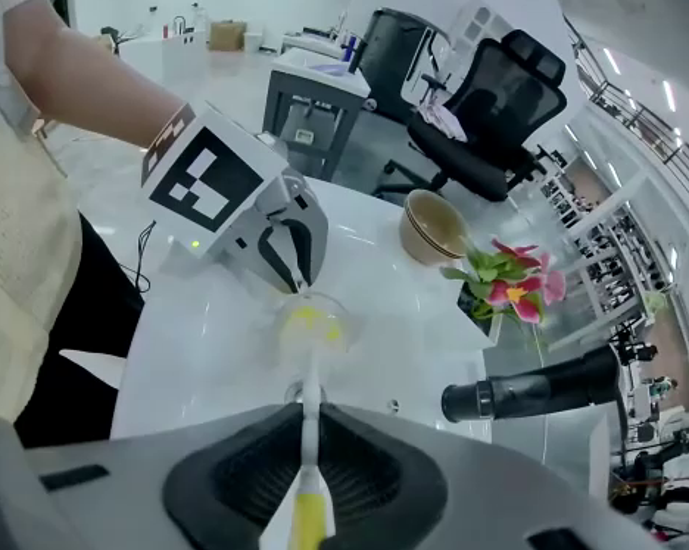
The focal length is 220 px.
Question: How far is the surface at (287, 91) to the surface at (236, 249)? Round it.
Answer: Approximately 95 centimetres.

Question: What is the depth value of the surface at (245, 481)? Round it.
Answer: I'd say 5 centimetres.

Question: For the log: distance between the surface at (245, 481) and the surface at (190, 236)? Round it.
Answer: approx 13 centimetres

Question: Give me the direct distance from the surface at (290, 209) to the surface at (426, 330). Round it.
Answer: Just about 21 centimetres.

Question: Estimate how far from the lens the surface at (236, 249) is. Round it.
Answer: Estimated at 18 centimetres.

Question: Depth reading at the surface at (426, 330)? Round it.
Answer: Close to 27 centimetres.

